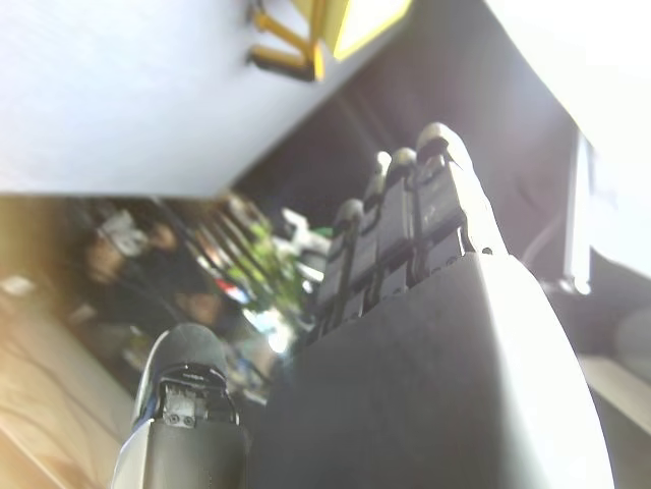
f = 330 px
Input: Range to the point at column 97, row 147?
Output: 34.7 cm.
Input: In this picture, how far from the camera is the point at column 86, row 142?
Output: 33.0 cm.
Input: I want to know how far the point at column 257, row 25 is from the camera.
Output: 35.2 cm.
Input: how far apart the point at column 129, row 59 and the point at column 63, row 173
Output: 14.9 cm.
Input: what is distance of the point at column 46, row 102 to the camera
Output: 26.1 cm.
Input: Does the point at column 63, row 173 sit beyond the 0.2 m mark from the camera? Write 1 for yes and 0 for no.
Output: 1
